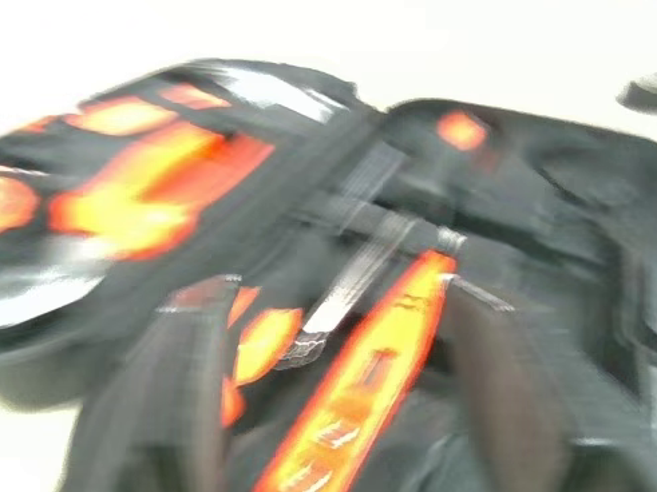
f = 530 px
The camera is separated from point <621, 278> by 18 centimetres.
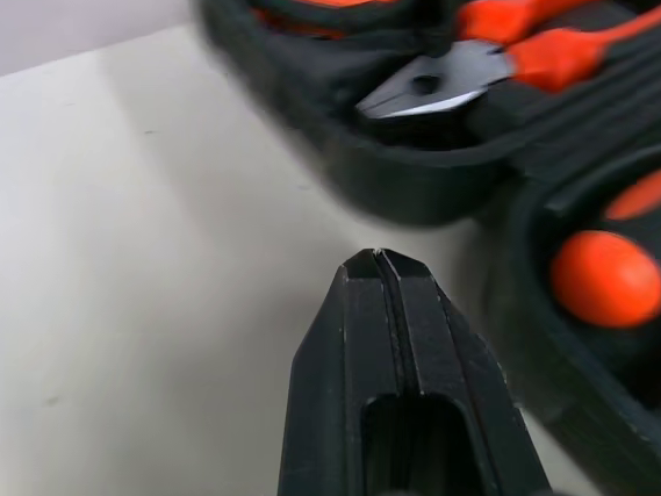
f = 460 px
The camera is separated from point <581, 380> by 7 centimetres.
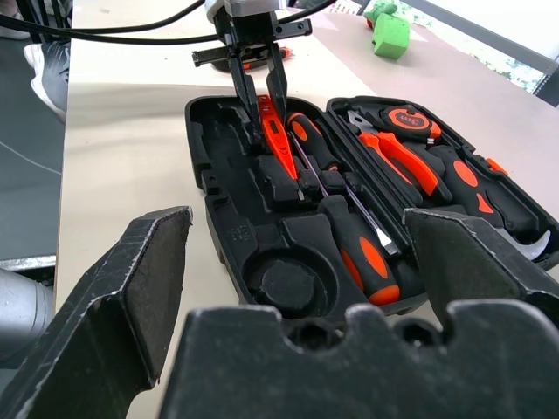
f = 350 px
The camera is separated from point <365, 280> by 22 centimetres.
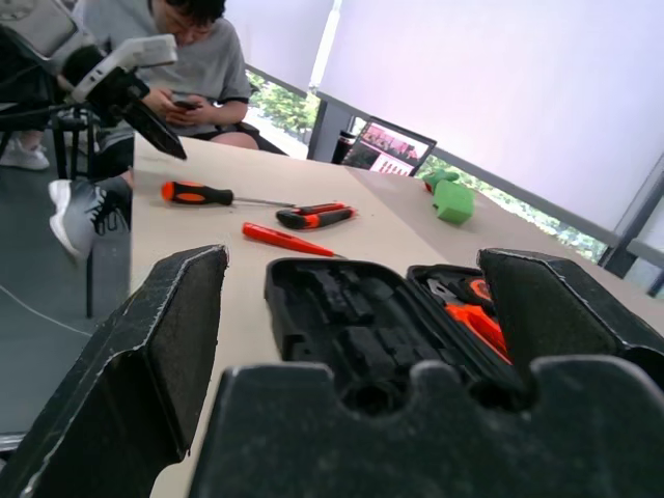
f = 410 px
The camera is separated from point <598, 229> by 81 centimetres.
